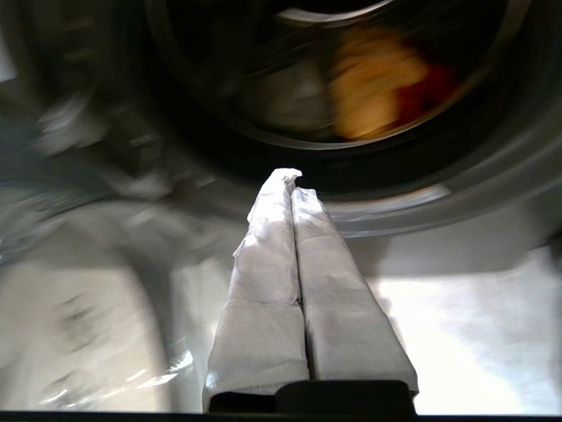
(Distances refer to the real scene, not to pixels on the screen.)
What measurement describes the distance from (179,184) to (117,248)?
128 mm

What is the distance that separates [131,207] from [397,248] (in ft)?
1.634

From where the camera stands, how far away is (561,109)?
0.409 m

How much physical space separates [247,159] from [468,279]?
0.543 m

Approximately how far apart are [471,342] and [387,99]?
51.8 cm

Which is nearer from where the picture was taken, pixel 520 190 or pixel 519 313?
pixel 520 190

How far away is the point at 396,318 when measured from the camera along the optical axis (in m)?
0.832

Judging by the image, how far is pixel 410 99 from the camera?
1.881 feet

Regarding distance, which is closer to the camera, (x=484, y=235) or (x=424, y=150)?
(x=424, y=150)

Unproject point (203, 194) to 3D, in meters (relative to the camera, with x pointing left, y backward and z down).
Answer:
(0.122, -0.587, -0.025)

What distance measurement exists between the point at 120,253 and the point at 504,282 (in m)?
0.741

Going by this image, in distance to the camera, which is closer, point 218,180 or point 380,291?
point 218,180

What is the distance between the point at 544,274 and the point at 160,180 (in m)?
0.757

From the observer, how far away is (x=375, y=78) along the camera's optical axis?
0.590m

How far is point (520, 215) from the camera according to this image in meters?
0.642

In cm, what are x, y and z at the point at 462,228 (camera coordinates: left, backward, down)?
(-31.3, -68.3, 3.0)

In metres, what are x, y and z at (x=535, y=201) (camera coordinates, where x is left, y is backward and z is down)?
(-0.377, -0.592, -0.013)

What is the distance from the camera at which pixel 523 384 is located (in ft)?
2.389

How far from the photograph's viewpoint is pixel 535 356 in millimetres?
740

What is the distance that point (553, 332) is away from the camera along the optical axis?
74.8 cm

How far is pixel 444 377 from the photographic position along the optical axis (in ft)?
2.521
